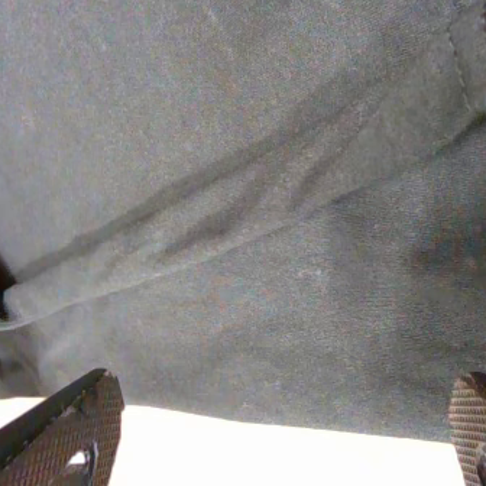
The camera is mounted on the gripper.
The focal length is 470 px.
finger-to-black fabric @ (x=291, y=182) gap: 7.5 centimeters
